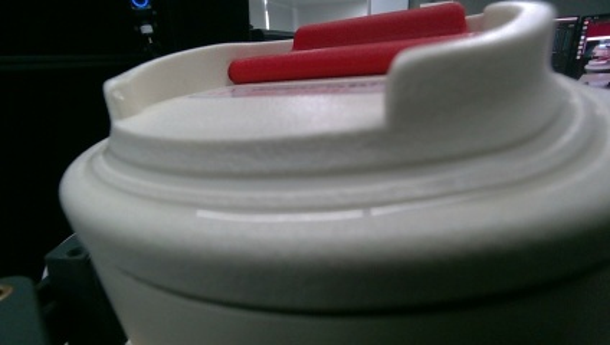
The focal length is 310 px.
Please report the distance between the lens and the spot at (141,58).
1.23 m
